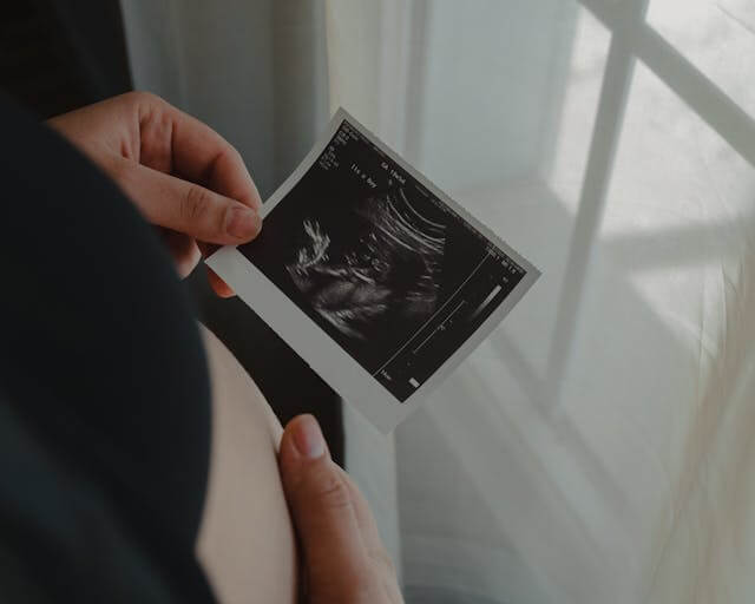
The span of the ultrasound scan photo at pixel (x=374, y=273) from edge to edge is 10.0 centimetres.
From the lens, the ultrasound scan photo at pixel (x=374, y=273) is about 64.4 centimetres away.
